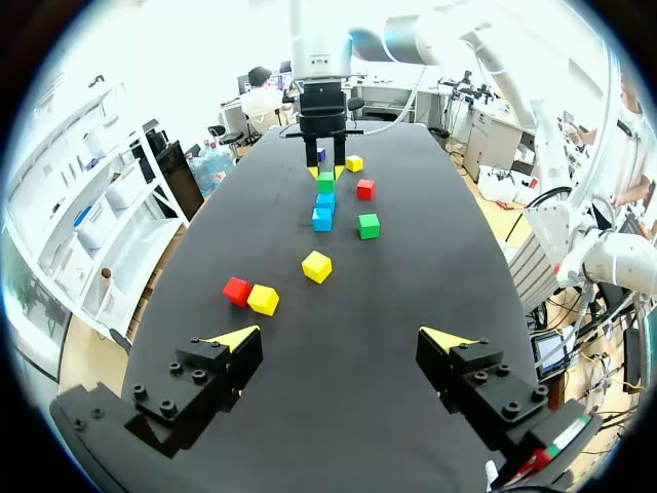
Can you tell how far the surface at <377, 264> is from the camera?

Looking through the camera, the surface at <377, 264> is about 33.4 cm away.

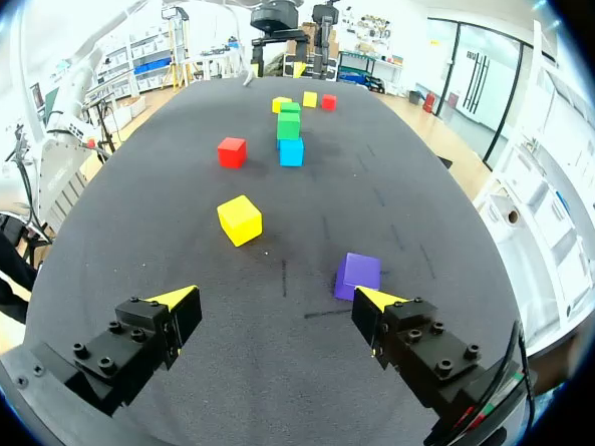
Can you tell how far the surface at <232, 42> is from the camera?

Looking through the camera, the surface at <232, 42> is about 211.3 cm away.

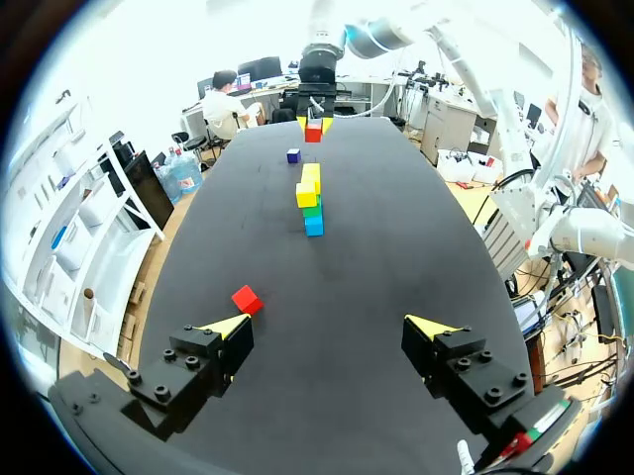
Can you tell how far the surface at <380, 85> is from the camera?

Looking through the camera, the surface at <380, 85> is about 226.3 cm away.

